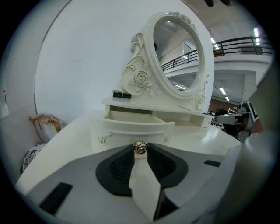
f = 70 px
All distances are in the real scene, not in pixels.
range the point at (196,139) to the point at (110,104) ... 356 mm
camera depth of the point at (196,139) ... 220 mm
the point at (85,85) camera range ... 249 mm
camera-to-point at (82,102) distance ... 268 mm
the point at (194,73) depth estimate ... 2387 mm
